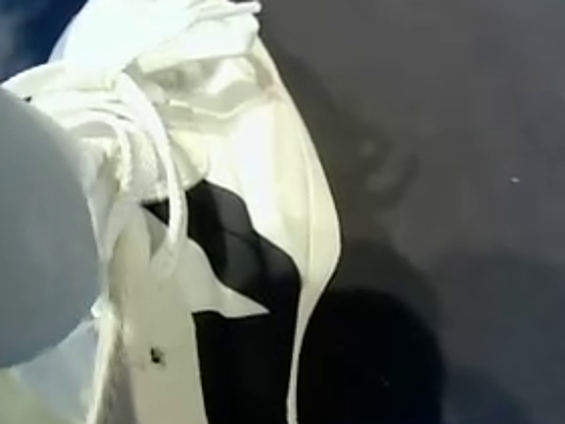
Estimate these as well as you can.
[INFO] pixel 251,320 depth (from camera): 4.0 in.
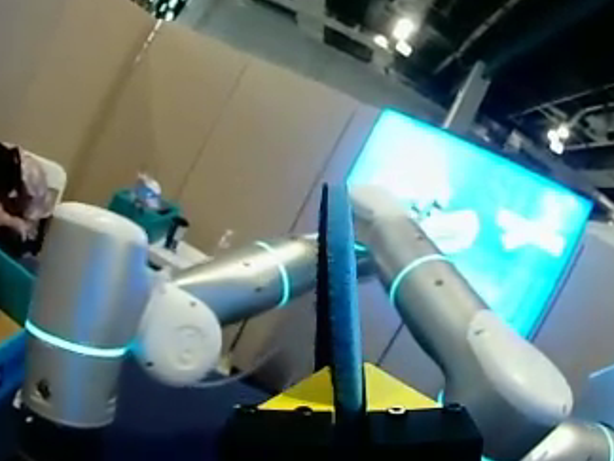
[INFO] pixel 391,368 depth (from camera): 86.4 in.
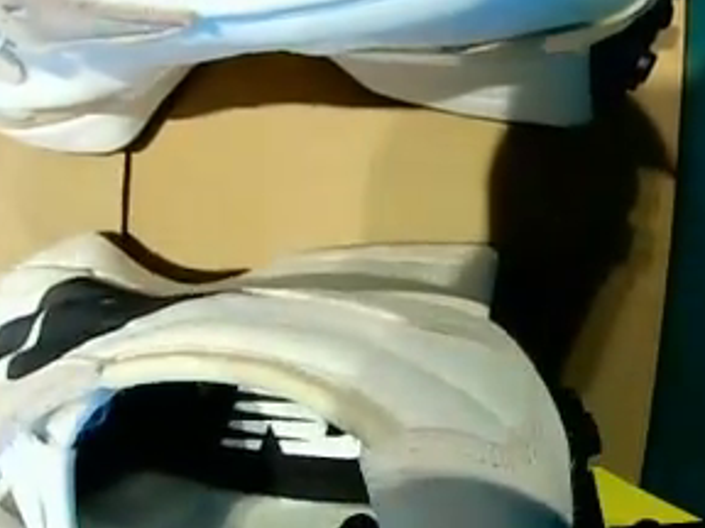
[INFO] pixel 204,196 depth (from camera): 7.4 in.
